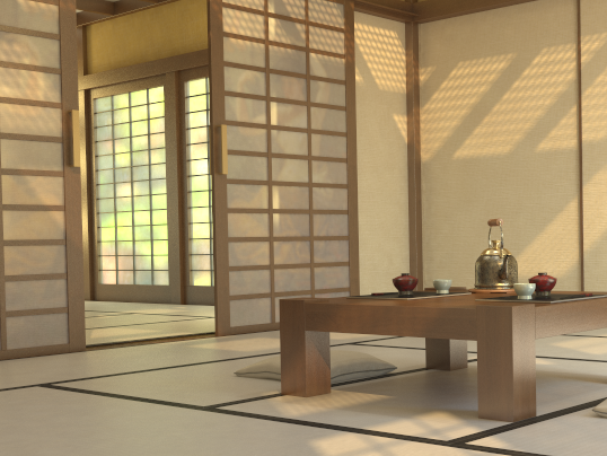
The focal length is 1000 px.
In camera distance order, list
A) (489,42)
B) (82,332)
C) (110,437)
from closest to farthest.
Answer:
(110,437) < (82,332) < (489,42)

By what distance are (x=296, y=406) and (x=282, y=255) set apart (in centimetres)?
322

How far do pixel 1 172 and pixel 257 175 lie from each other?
1.76 m

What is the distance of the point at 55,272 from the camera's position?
5.37 m

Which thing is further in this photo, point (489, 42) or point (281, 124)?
point (489, 42)

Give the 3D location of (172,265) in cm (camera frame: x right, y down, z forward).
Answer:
(-127, 37, 975)

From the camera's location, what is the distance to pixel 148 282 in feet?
33.2

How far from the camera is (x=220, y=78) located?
6210mm

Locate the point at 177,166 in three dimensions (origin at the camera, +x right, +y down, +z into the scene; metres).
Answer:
(-1.20, -0.58, 9.68)

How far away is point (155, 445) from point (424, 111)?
531 cm

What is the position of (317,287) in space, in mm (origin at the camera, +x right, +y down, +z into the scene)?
(97, 403, 6784)

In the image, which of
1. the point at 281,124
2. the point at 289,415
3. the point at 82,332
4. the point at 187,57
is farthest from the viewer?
the point at 187,57

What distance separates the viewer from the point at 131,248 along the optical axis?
33.9 feet

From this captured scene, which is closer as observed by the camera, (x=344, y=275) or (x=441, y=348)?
(x=441, y=348)

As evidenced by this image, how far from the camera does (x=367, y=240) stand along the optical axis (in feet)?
24.0

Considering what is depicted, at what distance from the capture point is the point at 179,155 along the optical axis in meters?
9.71

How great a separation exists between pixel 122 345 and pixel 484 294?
2.53m

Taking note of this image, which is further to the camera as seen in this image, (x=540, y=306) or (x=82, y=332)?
(x=82, y=332)

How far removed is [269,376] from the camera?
407cm

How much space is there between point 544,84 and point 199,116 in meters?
3.72

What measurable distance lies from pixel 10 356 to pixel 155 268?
4902 millimetres

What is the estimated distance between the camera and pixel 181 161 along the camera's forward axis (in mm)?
9699

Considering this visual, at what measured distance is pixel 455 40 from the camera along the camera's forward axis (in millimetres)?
7493
